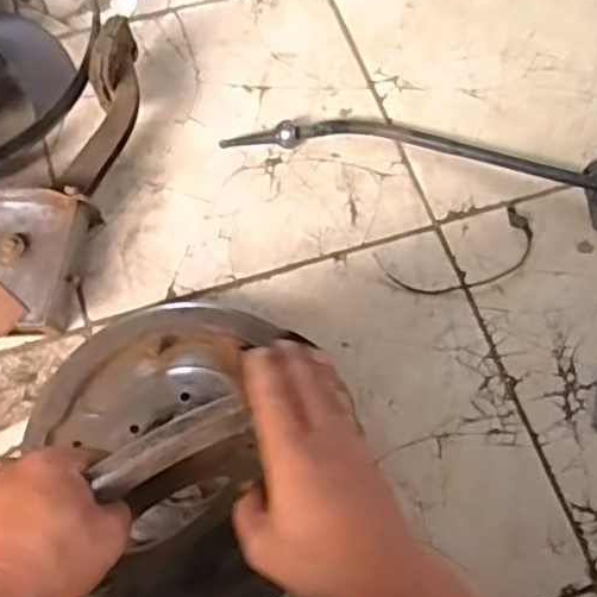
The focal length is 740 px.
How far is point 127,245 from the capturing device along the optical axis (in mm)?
822

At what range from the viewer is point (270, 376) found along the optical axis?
17.70 inches

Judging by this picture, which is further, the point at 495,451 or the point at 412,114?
the point at 412,114

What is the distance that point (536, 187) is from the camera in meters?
0.858

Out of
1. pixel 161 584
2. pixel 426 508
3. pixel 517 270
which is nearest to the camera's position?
pixel 161 584

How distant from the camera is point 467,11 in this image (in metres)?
0.951

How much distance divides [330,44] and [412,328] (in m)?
0.386

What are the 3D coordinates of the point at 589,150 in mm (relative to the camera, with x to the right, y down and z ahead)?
(346, -176, 877)

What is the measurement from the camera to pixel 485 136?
88.4 centimetres

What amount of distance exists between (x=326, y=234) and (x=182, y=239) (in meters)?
0.162

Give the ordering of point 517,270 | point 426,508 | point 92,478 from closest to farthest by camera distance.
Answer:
point 92,478, point 426,508, point 517,270

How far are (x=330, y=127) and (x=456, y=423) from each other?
0.374 meters

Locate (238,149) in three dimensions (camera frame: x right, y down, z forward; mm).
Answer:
(-71, -177, 877)

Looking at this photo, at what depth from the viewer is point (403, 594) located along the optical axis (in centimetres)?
35.7

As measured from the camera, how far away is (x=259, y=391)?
1.447 ft

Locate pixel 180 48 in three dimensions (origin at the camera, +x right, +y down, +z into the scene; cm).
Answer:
(-14.8, -31.4, 92.7)

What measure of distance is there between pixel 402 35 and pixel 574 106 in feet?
0.763

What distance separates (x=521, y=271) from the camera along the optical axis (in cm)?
82.6

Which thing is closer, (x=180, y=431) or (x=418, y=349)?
(x=180, y=431)

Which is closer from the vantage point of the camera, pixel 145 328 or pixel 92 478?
pixel 92 478

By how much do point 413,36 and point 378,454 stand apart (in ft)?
1.750

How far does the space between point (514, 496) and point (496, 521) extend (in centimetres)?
3.0

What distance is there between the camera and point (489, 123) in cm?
89.0
